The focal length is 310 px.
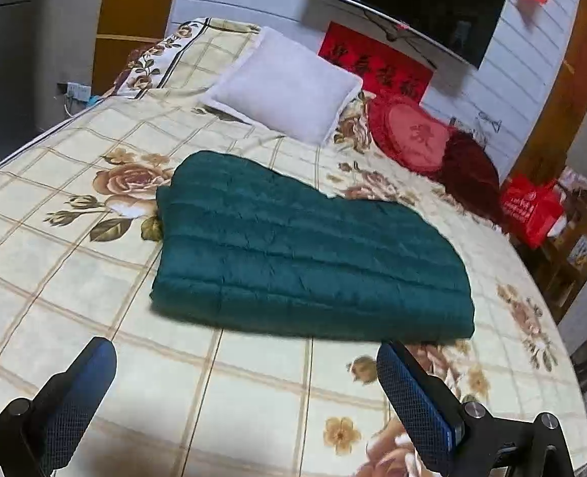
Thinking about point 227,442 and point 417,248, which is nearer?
point 227,442

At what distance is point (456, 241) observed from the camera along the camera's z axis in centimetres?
78.1

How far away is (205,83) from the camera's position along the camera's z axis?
903mm

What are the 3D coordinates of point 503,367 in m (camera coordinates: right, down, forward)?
(0.416, 0.231, 0.466)

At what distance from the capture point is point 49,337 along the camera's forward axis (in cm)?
24.0

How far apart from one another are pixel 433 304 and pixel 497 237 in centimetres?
83.8

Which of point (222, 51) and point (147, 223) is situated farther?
point (222, 51)

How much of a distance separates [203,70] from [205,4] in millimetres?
420

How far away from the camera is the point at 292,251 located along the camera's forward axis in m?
0.35

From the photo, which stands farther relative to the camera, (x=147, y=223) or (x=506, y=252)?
(x=506, y=252)

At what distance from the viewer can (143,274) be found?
35.2cm

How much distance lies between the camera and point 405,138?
121.9 cm

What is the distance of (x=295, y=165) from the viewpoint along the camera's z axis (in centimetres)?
74.4

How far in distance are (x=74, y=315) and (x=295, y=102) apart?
830mm

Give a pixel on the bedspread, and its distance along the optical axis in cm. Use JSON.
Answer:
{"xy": [57, 251], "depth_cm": 32.1}

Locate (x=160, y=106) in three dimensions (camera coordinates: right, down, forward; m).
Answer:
(-0.353, -0.371, 0.757)

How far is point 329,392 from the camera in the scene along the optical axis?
1.064ft

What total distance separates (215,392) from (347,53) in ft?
4.31
